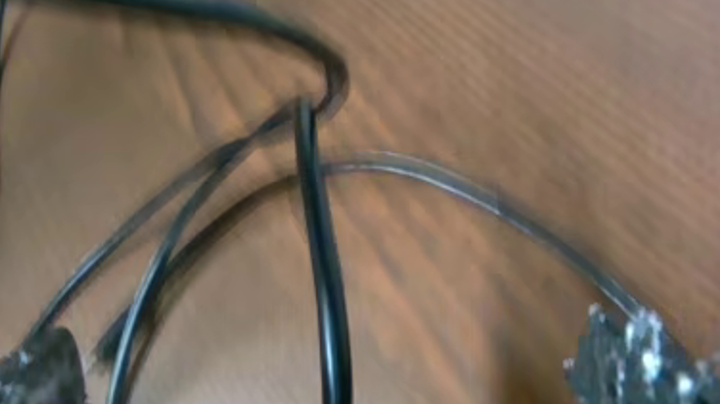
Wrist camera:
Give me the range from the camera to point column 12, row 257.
0.254 m
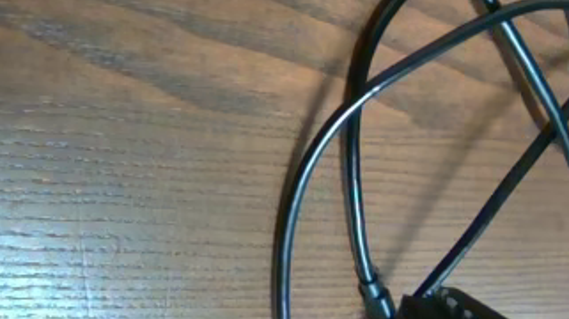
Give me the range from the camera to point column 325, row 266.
0.210 m
